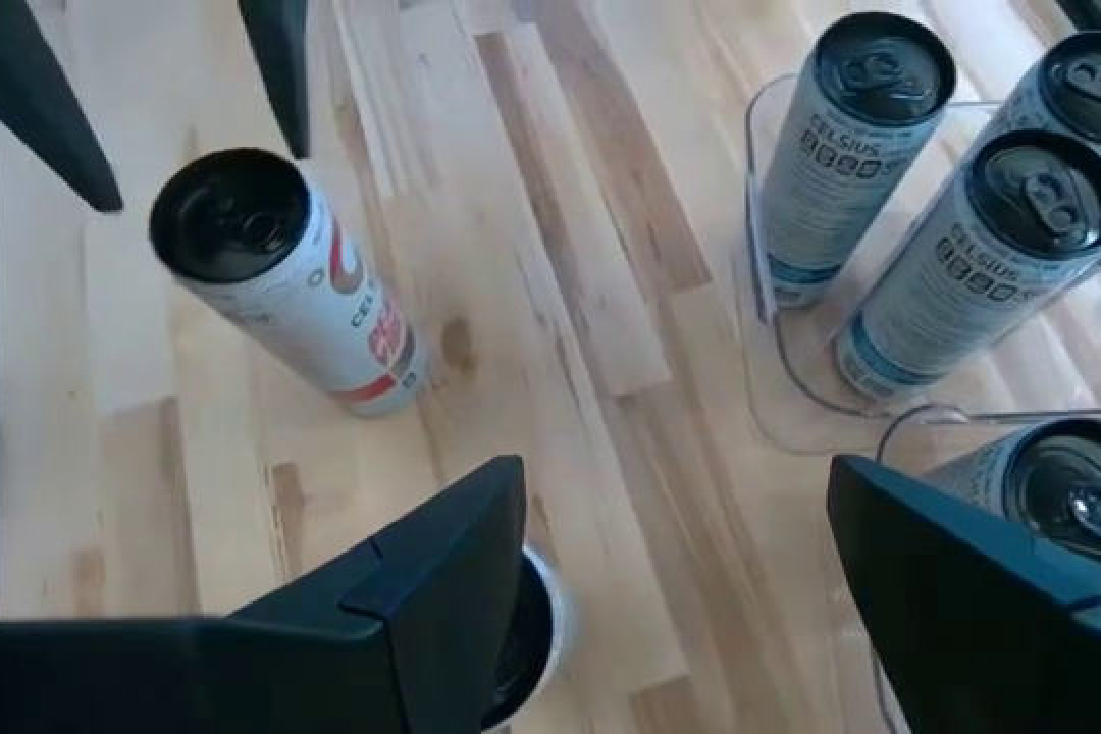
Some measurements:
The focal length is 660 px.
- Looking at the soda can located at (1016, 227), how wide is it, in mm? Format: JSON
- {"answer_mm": 57}
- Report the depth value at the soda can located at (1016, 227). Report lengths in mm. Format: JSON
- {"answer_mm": 223}
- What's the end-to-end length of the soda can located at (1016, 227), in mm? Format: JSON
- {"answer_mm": 154}
